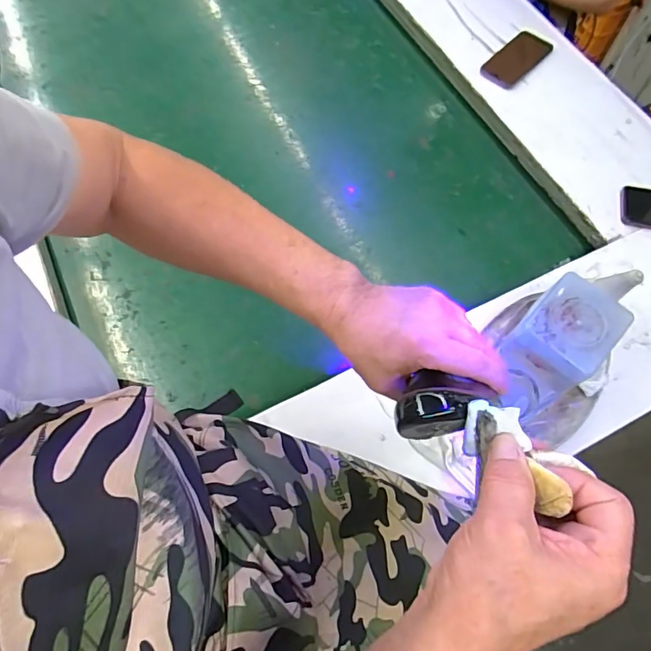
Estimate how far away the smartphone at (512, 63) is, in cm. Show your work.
Edge pixels: (492, 81), (541, 38)
True span across the line of sight ~ 13.2 cm
Span in the image = sqrt((541 - 492)**2 + (81 - 38)**2) = 65 px
Focal length ~ 470 px
Distance from the camera = focal length * true span / span in the image = 470 * 13.2 / 65 = 95.4 cm
